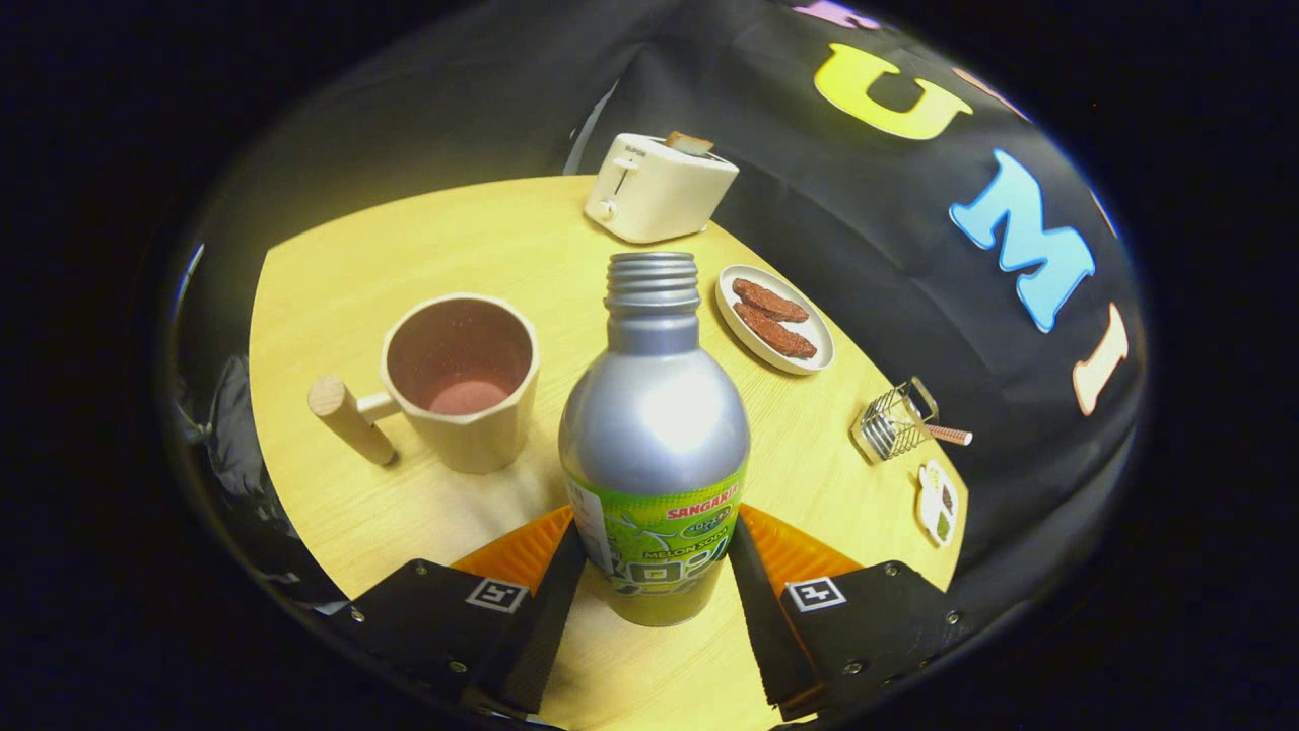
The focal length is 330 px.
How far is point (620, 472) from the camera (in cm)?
8.2
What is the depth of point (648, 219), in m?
0.383
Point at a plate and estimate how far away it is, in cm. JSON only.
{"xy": [773, 320], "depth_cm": 40.0}
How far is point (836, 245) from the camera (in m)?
0.514
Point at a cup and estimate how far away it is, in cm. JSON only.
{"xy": [462, 382], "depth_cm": 19.5}
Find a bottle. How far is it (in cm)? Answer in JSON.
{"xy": [656, 438], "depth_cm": 8.2}
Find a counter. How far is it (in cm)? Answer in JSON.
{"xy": [486, 235], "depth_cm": 36.0}
